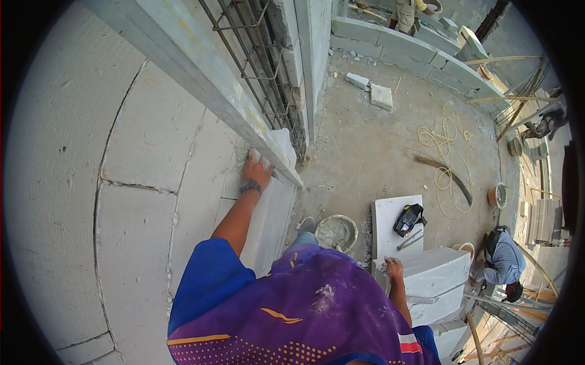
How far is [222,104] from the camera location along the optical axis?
177 millimetres

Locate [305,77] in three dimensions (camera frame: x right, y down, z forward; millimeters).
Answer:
(55, -454, 688)

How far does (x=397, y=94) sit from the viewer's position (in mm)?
1412

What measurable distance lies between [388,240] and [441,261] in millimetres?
420

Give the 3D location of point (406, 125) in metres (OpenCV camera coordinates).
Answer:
(1.021, -0.548, 1.398)

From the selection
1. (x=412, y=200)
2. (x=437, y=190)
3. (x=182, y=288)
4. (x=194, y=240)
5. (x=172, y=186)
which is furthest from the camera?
(x=437, y=190)

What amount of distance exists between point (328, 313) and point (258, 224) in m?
0.433

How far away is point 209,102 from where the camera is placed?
169 millimetres

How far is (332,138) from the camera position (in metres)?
1.461

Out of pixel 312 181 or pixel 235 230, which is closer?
pixel 235 230

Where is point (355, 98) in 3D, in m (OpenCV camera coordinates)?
(0.552, -0.773, 1.443)

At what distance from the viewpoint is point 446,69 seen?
1.189m

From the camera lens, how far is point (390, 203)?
1.146m

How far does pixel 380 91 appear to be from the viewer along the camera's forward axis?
1356mm

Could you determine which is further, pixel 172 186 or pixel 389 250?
pixel 389 250

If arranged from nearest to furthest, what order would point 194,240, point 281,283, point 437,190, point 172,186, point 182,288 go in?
point 182,288, point 281,283, point 172,186, point 194,240, point 437,190

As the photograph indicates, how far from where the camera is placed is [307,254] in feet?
1.825

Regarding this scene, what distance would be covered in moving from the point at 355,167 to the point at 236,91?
1.321m

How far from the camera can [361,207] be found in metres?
1.359

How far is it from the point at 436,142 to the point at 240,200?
1.732m

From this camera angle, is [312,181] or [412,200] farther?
[312,181]

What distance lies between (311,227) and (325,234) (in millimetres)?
122

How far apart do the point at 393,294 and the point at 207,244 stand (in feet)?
1.880
